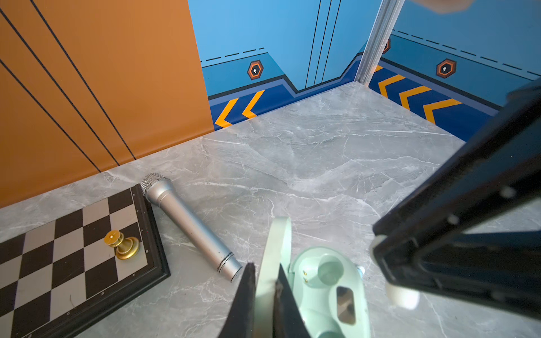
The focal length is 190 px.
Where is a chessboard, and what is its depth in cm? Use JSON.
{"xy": [66, 282], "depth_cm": 24.5}
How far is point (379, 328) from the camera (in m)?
0.252
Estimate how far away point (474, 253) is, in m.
0.079
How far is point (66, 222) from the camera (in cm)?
29.6
